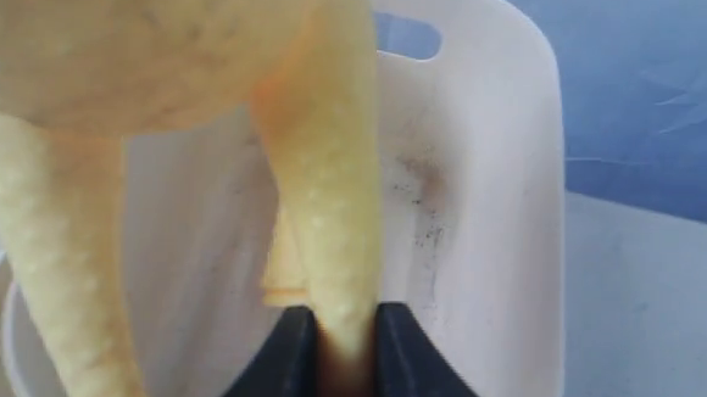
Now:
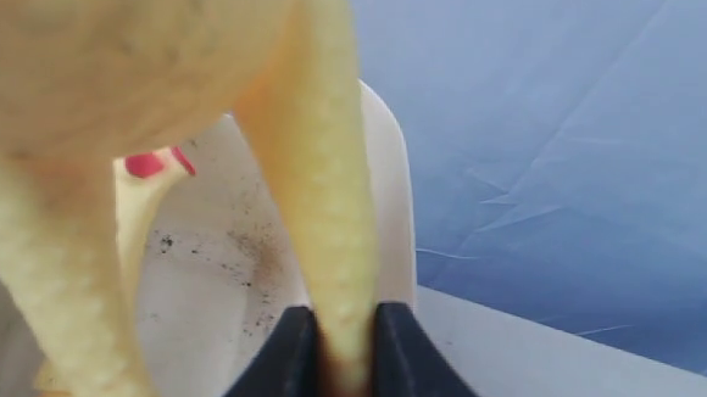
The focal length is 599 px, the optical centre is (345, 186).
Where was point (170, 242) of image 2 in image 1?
hidden
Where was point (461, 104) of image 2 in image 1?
[628, 5]
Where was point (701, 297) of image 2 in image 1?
out of view
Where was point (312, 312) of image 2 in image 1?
on the gripper
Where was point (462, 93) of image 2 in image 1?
out of view
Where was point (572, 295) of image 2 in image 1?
out of view
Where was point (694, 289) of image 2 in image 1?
out of view
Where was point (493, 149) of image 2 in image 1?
[667, 48]
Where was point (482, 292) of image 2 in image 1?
[662, 197]
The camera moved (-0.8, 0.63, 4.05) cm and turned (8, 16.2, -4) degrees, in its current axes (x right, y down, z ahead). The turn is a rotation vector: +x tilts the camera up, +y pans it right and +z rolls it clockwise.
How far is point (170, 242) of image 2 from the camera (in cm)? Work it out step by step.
Same point in image 1: hidden, so can't triangulate
Depth by eye ≈ 34.3 cm
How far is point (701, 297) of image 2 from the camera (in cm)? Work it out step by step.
Same point in image 1: out of view, so can't triangulate
Depth by eye ≈ 56.1 cm
